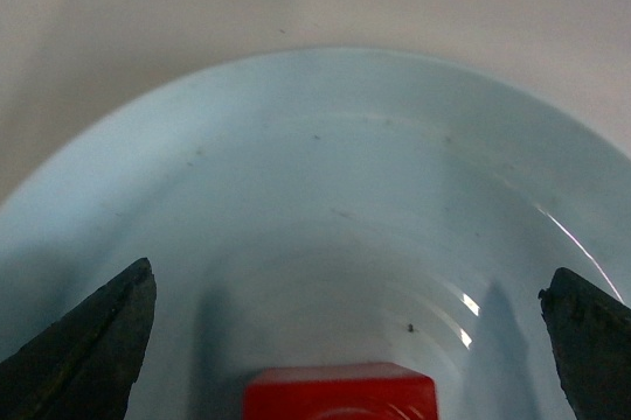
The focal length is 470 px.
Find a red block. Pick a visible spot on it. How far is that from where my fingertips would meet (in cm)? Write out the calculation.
Where the fingertips would meet: at (350, 274), depth ≈ 10.1 cm
Red block: at (342, 404), depth ≈ 8.4 cm
Forward = object depth - fingertip depth = 8.4 - 10.1 = -1.7 cm
Right of the fingertips ≈ -0.3 cm
Down from the fingertips ≈ 2.0 cm
Distance = sqrt(forward^2 + right^2 + down^2) = sqrt((-1.7)^2 + (-0.3)^2 + 2.0^2) = 2.6 cm
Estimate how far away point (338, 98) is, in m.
0.129
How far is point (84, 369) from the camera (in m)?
0.072
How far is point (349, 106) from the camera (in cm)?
12.9
